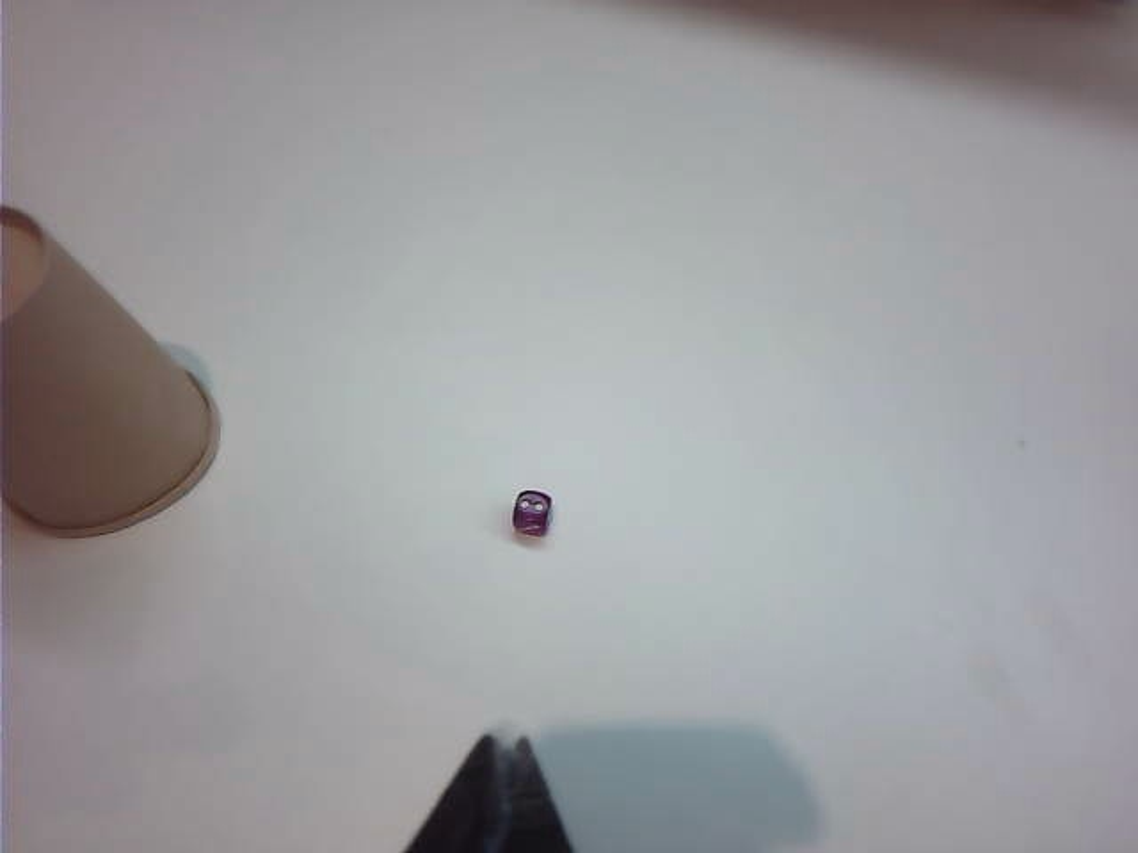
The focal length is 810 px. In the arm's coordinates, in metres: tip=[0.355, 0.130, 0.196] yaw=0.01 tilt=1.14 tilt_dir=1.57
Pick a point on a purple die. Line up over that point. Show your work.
Purple die: at (530, 507)
Spot straight below the gripper: below the picture
Error right in the picture ~ -0.008 m
Error up in the picture ~ 0.107 m
Picture right, in the arm's axes = (cos(yaw), sin(yaw)) = (cos(0.01), sin(0.01)) = (1.000, 0.010)
Picture up, in the arm's axes = (-sin(yaw), cos(yaw)) = (-0.010, 1.000)
Move = error right * picture right + error up * picture up = -0.008 * (1.000, 0.010) + 0.107 * (-0.010, 1.000) = (-0.009, 0.107) m
Target = tip + move = (0.355, 0.130) + (-0.009, 0.107) = (0.346, 0.237) m
Length of the move = sqrt((-0.009)**2 + 0.107**2) = 0.107 m
Lined up to begin with (within 0.02 m)? 0.107 >= 0.02, so no
